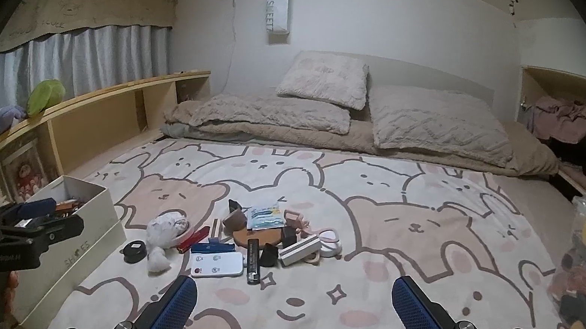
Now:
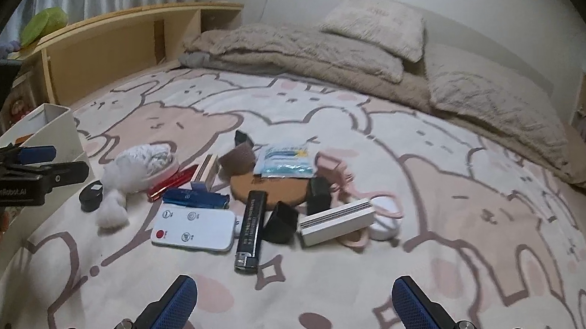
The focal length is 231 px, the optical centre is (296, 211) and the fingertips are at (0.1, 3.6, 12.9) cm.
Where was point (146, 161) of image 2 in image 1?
[172, 226]
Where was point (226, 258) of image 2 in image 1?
[241, 278]
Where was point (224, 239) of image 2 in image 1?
[239, 268]
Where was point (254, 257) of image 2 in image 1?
[257, 274]
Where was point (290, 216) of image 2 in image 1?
[274, 250]
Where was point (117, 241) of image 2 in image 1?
[166, 278]
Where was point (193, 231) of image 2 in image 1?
[218, 266]
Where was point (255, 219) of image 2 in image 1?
[254, 254]
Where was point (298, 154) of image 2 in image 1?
[273, 212]
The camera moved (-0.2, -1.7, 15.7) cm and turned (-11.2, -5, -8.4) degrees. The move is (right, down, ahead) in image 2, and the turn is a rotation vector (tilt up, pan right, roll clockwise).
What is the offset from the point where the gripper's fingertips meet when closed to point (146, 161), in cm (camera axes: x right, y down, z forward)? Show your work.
Same point in image 1: (172, 226)
Lens distortion: too large to triangulate
Depth by eye ≈ 24.7 cm
Right of the camera ≈ -19.3 cm
Down from the camera ≈ -6.5 cm
From the fingertips = (right, down, depth) - fingertips = (-19.3, -6.5, 24.7) - (0.1, 3.6, 12.9) = (-19.4, -10.1, 11.8) cm
Is that point where the fingertips would close? no
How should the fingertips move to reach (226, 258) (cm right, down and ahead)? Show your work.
Same point in image 1: (241, 278)
Lens distortion: small
Corrected for the turn = (241, 278) rotated by (11.2, 5, 8.4) degrees = (258, 224)
Shift in y = 224 - 258 = -34 px
Pixels from centre = 224 - 211 = 13 px
Depth = (focal length * move down - pixels from centre * move ahead) / shift = (231 * (-1.7) - 13 * 15.7) / (-34) = (-392.7 - 204.1) / (-34) = -596.8 / (-34) = 17.6 cm
Right of the camera ≈ -5.5 cm
Down from the camera ≈ 3.8 cm
From the fingertips = (right, down, depth) - fingertips = (-5.5, 3.8, 17.6) - (0.1, 3.6, 12.9) = (-5.6, 0.2, 4.7) cm
Is that point where the fingertips would close? no
